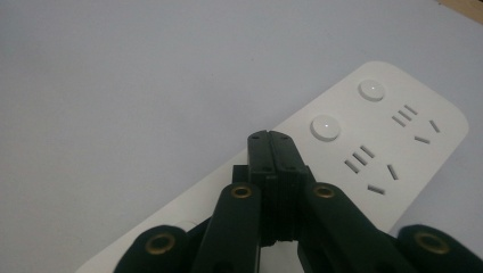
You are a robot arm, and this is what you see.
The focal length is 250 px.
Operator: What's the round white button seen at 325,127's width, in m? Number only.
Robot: 0.015
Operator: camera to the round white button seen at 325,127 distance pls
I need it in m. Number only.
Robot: 0.126
